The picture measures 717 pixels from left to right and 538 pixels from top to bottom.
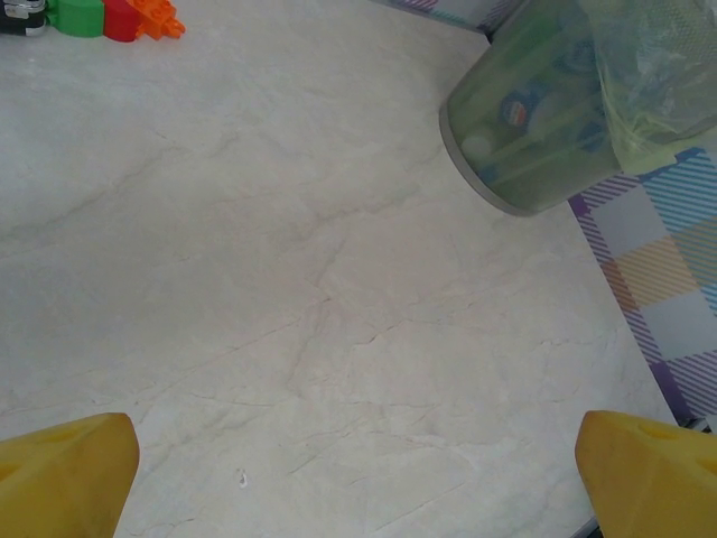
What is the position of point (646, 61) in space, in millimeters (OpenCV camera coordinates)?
(252, -179, 372)

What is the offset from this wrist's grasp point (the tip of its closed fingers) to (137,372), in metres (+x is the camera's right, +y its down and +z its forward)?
(-0.144, 0.033, 0.200)

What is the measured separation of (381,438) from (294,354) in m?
0.101

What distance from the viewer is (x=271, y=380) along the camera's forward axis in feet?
1.105

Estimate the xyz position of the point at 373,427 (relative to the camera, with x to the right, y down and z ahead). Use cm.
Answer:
(1.8, 13.0, 36.5)

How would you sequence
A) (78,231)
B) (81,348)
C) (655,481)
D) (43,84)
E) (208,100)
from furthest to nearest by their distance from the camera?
(208,100), (43,84), (78,231), (81,348), (655,481)

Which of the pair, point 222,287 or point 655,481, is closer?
point 655,481

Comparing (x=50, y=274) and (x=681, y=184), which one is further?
(x=681, y=184)

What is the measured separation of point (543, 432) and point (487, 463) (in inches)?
3.68

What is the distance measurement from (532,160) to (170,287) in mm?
413

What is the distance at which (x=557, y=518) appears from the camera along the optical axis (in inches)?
16.76

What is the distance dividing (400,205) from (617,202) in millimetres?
440

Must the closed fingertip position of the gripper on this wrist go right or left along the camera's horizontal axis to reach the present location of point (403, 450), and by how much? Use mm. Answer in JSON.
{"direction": "right", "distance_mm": 43}

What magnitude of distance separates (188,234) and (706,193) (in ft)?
2.253

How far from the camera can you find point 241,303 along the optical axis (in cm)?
34.9

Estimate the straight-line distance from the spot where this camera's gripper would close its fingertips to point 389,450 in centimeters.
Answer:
29.6

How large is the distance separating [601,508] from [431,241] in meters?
0.414

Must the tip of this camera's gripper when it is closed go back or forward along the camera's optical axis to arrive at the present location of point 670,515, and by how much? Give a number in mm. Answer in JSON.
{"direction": "back", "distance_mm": 25}

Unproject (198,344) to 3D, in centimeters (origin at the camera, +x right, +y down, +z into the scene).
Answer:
(-11.2, 5.4, 32.0)

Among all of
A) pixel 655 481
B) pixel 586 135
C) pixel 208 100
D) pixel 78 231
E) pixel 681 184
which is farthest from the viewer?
pixel 681 184

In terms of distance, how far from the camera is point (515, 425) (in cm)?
44.6

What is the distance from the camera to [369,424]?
364 millimetres

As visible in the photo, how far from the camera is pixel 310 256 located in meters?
0.400

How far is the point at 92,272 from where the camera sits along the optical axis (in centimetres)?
30.3

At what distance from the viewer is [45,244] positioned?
0.294 meters

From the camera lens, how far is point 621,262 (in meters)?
0.714

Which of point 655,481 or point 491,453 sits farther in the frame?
point 491,453
